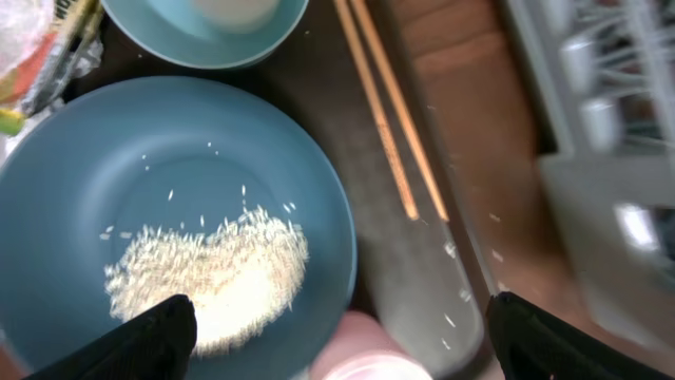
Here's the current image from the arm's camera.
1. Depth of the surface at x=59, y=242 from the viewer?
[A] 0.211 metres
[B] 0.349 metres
A
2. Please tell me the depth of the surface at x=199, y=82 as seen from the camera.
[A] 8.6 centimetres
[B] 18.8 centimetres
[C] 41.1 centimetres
B
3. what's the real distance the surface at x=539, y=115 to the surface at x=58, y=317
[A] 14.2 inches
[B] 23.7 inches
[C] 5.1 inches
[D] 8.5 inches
A
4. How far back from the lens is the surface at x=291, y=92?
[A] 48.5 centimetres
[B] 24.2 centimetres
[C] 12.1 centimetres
B
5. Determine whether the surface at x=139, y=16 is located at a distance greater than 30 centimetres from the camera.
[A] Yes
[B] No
B
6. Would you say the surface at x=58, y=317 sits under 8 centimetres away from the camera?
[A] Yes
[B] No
B
